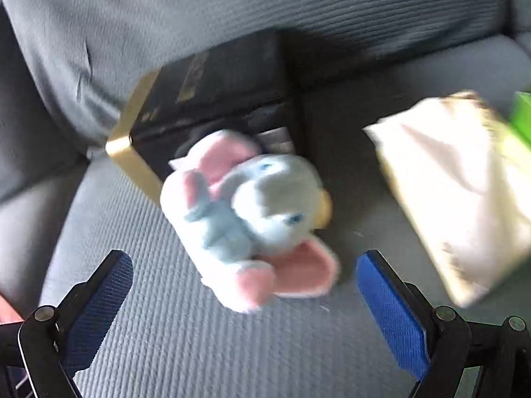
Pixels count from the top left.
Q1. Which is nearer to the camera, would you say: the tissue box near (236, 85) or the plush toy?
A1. the plush toy

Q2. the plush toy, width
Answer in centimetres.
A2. 9.3 cm

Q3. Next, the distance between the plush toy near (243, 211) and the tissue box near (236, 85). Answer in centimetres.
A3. 9.6 cm

